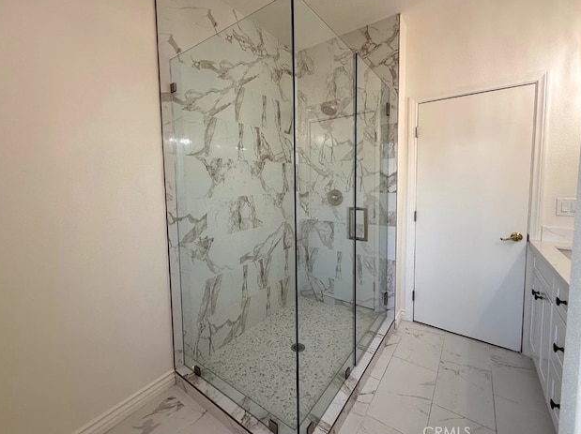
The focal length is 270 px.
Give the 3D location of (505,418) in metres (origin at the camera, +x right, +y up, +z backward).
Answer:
(1.18, -1.11, -1.48)

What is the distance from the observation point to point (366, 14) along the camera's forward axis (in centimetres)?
223

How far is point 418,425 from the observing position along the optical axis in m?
1.45

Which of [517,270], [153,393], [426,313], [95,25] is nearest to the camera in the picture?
[95,25]

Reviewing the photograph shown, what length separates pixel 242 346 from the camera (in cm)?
207

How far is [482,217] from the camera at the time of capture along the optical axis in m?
2.10

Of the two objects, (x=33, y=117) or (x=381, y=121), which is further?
(x=381, y=121)

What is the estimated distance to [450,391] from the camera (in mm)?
1672

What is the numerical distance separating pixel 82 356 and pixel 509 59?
10.7ft

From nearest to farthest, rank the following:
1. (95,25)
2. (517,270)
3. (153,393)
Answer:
(95,25) → (153,393) → (517,270)

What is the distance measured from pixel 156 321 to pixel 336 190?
1704mm

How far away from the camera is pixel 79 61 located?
4.21 ft

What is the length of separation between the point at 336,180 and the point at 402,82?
1.02 m

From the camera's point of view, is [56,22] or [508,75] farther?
[508,75]

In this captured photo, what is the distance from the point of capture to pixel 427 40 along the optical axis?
2.24m

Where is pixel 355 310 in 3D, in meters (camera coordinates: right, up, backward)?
(0.54, -0.78, -2.21)

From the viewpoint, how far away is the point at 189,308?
1.86m

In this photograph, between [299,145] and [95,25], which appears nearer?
[95,25]

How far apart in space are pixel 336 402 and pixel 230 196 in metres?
1.53

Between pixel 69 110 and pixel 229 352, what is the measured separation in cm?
179

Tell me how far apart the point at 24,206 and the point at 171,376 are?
130 cm

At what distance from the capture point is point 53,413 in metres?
1.26

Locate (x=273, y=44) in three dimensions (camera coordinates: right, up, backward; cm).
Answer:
(-14, 142, -219)
